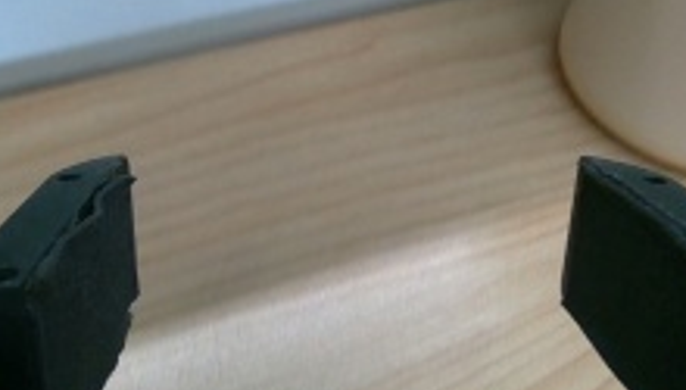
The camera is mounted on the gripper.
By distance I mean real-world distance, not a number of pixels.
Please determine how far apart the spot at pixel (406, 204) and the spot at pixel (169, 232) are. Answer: Best guess: 0.064 meters.
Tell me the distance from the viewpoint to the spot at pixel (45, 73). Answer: The camera is 0.188 meters from the spot at pixel (45, 73).
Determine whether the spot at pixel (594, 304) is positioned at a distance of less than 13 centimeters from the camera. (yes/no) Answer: Yes
